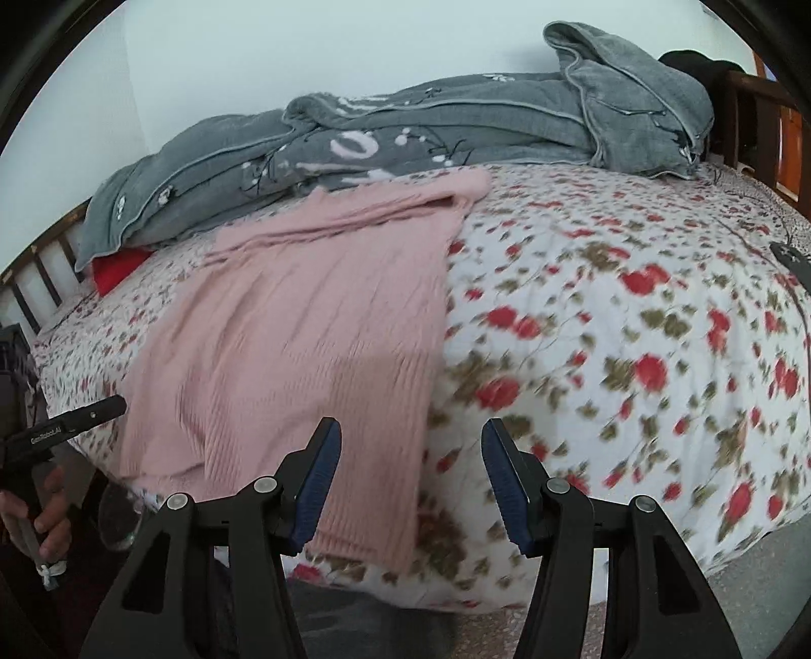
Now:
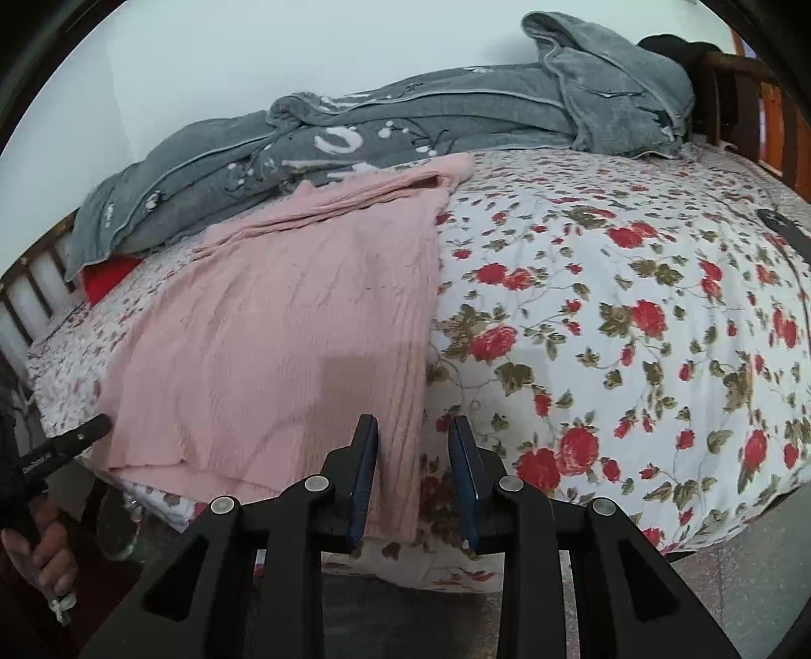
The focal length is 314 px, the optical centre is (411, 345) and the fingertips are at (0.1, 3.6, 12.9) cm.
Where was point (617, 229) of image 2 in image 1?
[629, 274]
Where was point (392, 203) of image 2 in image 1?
[406, 222]
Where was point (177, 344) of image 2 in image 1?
[186, 355]
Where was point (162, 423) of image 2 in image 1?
[169, 432]
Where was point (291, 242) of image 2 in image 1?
[303, 255]
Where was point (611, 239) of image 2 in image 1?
[622, 285]
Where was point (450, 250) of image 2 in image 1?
[463, 286]
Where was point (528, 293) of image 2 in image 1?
[537, 341]
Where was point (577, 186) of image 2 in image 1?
[593, 215]
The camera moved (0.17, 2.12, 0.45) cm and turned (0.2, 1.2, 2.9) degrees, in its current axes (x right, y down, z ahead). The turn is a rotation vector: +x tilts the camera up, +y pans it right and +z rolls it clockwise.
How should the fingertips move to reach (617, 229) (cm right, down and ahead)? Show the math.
In image 1: (629, 274)
Lens distortion: too large to triangulate
Depth ≈ 15.4 cm
Right of the camera ≈ 12.8 cm
Down from the camera ≈ -7.2 cm
From the fingertips = (right, down, depth) - fingertips = (12.8, -7.2, 15.4) - (0.1, 3.6, 12.9) = (12.7, -10.8, 2.5) cm
If I closed now, would that point be between the fingertips? no
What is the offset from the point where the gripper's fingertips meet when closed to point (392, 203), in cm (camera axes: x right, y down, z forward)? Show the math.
In image 1: (406, 222)
Lens distortion: too large to triangulate
Depth ≈ 27.5 cm
Right of the camera ≈ -1.8 cm
Down from the camera ≈ -13.5 cm
From the fingertips = (right, down, depth) - fingertips = (-1.8, -13.5, 27.5) - (0.1, 3.6, 12.9) = (-1.9, -17.1, 14.6) cm
If I closed now, would that point be between the fingertips? no
